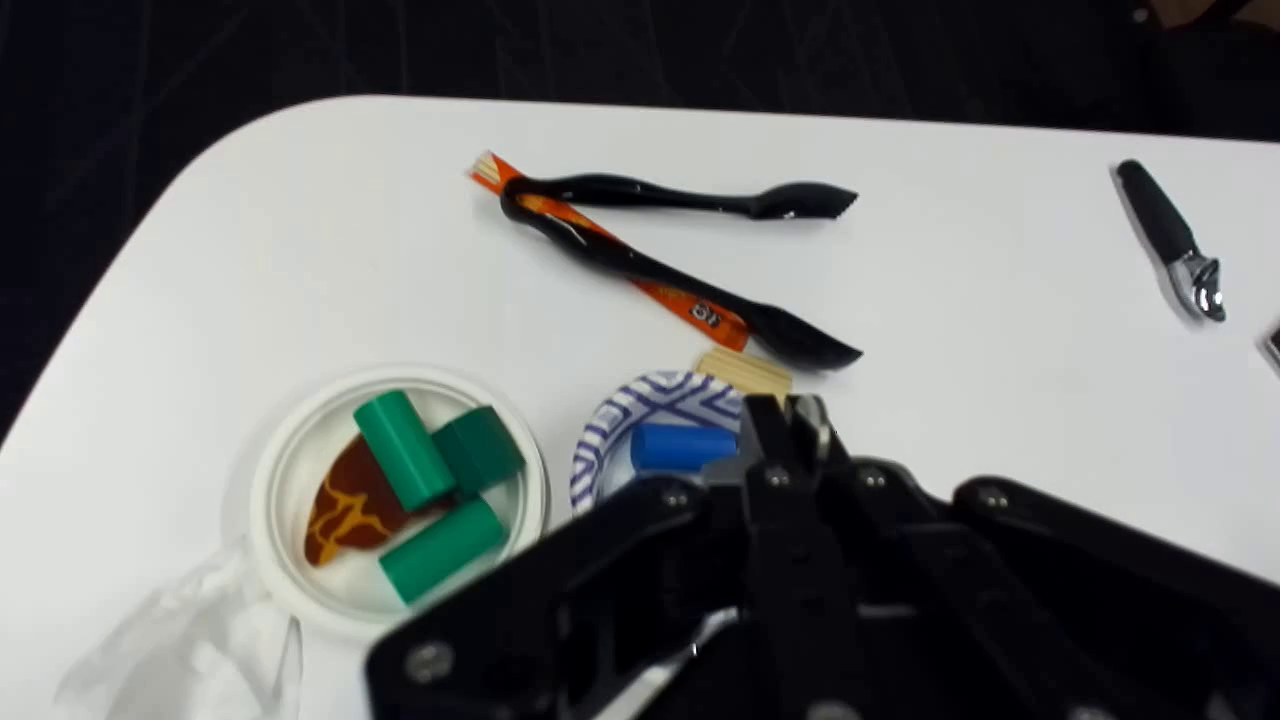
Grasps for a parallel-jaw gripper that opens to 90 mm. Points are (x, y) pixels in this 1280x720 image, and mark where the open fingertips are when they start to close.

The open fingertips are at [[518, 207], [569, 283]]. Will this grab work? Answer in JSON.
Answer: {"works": false, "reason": "finger_hits_object"}

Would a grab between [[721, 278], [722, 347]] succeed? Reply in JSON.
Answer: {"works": true}

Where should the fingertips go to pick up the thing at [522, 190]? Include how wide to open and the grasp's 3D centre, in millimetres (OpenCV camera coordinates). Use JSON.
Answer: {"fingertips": [[680, 237], [690, 182]], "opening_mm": 54, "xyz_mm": [30, -116, 560]}

